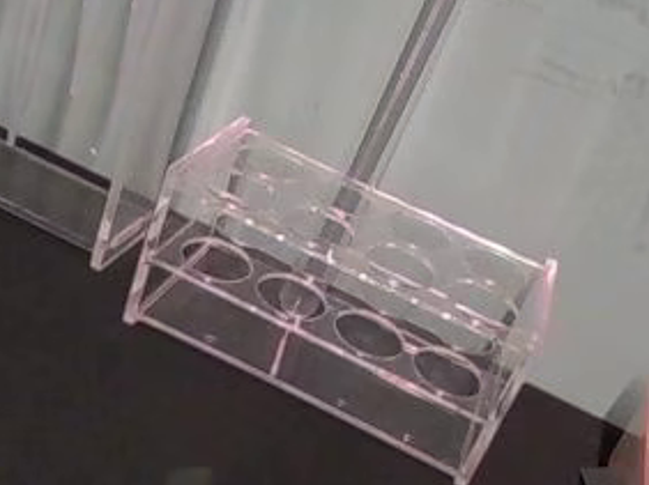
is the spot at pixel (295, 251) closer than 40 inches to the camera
yes
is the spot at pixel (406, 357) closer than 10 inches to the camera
no
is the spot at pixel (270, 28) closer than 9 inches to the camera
no
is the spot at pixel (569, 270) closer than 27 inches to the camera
yes
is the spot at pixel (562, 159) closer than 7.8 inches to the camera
no
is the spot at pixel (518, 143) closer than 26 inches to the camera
yes
